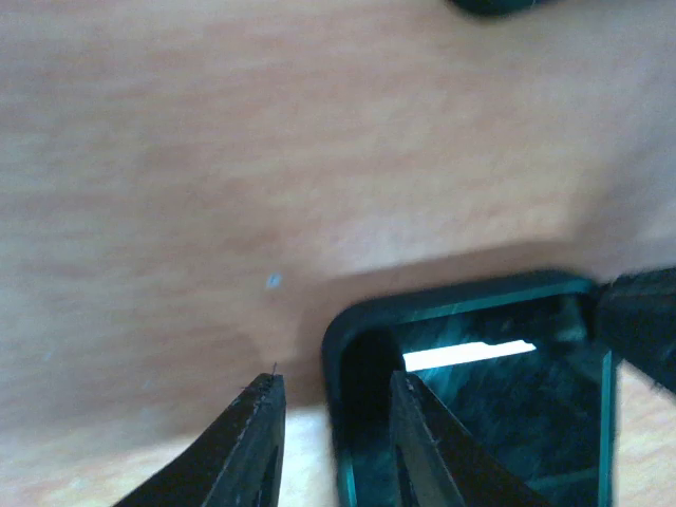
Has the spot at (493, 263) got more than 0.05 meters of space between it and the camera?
yep
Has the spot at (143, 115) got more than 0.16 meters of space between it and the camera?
nope
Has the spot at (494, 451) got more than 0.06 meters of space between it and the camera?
yep
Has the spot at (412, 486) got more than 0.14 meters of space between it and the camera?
nope
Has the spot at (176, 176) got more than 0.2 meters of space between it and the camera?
nope
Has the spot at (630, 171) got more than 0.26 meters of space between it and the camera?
nope
